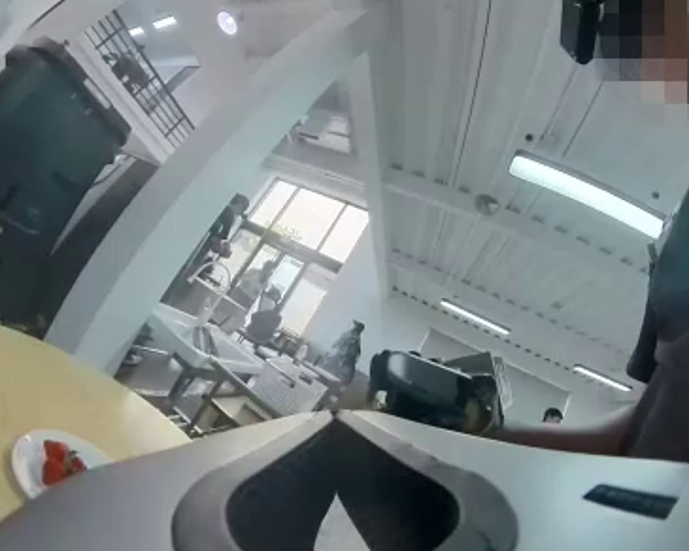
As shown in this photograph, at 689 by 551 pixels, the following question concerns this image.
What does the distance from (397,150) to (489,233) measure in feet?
4.122

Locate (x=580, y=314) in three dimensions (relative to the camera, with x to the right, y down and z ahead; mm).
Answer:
(2947, 501, 2974)

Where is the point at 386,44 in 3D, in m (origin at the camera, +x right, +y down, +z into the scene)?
(0.269, -1.454, 1.479)

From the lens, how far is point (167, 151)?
5.080 metres

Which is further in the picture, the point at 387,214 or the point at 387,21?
the point at 387,214

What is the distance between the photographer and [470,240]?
2965mm

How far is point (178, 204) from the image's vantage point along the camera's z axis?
2.728ft

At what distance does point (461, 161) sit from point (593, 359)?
11.947 ft

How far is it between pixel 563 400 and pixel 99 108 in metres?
6.446

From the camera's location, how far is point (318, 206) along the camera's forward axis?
580.4 centimetres

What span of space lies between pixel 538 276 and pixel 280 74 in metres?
3.179

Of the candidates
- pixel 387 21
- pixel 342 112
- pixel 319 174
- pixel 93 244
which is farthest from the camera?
pixel 319 174

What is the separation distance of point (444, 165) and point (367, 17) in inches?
52.88

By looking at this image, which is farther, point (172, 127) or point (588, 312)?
point (172, 127)

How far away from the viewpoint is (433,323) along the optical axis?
4771mm

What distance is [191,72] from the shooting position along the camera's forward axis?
5079 millimetres

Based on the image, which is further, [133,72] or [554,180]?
[133,72]

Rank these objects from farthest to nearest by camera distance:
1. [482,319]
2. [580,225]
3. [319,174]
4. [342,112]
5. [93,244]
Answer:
[319,174] > [342,112] > [482,319] > [580,225] > [93,244]

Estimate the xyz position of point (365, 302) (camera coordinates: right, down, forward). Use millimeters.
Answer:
(369, 489, 5027)

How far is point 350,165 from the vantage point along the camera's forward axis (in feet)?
19.484

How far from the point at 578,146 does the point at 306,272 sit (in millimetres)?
4568

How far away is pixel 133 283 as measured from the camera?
0.791m

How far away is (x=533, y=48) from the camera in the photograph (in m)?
1.100
